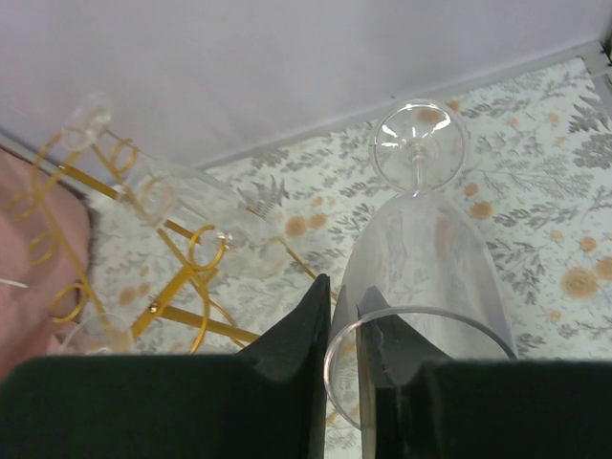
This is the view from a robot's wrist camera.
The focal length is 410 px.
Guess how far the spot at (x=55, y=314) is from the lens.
30.4 inches.
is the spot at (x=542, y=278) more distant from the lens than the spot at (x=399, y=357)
Yes.
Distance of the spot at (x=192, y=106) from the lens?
29.6 inches.
